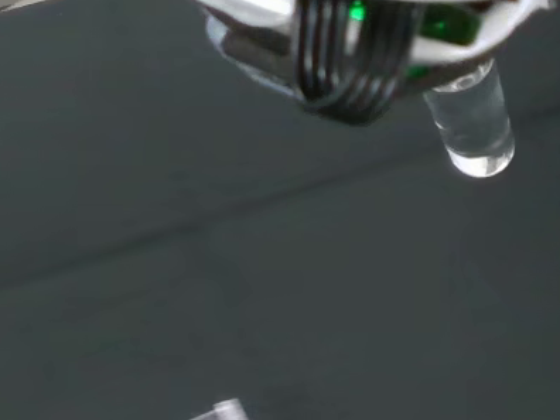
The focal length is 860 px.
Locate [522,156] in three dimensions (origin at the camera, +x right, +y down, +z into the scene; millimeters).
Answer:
(157, -35, 565)

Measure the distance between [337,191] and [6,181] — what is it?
0.230 meters

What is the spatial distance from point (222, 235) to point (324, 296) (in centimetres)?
8.2

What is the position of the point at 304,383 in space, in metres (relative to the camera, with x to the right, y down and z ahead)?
(0.013, 0.092, 0.453)

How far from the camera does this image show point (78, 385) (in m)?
0.466

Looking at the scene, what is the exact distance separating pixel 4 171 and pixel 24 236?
73 mm

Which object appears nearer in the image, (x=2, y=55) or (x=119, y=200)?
(x=119, y=200)

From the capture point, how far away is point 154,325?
1.611 feet

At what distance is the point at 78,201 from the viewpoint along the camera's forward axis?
1.882 ft

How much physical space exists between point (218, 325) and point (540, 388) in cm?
17.4

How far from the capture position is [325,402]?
44.3 cm

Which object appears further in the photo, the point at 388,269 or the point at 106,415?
the point at 388,269

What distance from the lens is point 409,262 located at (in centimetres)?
50.8

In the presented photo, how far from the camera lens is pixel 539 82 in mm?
620

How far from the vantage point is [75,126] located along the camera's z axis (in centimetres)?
63.4

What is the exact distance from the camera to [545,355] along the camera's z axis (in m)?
0.453

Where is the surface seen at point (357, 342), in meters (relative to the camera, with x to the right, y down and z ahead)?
(0.042, 0.072, 0.469)

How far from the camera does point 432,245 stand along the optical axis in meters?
0.516

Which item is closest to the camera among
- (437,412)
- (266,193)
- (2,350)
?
(437,412)

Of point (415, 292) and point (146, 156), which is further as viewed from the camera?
point (146, 156)

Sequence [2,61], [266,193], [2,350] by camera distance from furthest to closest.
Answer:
1. [2,61]
2. [266,193]
3. [2,350]

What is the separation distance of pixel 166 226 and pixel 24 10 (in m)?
0.322

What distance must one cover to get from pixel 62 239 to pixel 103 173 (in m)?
0.065
